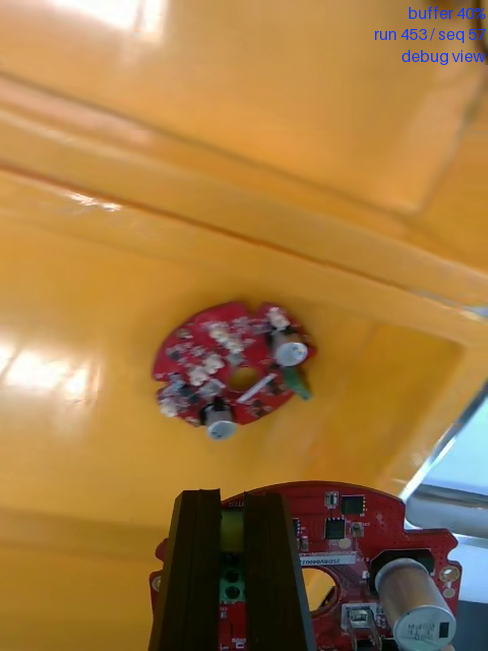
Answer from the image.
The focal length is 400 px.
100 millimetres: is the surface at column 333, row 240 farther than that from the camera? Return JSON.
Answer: {"estimate": true}
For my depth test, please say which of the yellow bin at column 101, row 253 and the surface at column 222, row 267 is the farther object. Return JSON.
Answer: {"estimate": "yellow bin at column 101, row 253"}
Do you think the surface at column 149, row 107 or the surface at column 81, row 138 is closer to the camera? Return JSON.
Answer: {"estimate": "surface at column 81, row 138"}
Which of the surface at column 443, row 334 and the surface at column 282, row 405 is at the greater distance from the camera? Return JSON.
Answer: {"estimate": "surface at column 282, row 405"}
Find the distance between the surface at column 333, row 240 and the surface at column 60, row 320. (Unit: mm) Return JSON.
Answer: {"estimate_mm": 151}
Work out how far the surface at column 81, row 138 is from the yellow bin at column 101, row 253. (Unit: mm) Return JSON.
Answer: {"estimate_mm": 86}
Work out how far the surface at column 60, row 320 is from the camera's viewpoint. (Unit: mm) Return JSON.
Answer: {"estimate_mm": 214}
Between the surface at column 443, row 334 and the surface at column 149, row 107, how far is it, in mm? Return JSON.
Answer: {"estimate_mm": 156}
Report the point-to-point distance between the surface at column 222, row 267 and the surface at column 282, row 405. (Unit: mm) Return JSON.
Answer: {"estimate_mm": 141}
